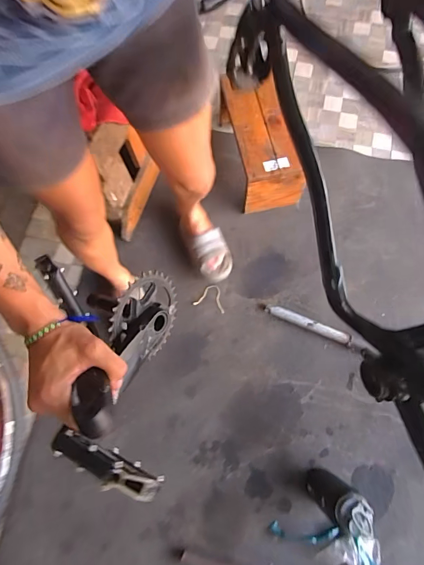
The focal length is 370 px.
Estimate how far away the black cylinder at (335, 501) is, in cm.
88.5
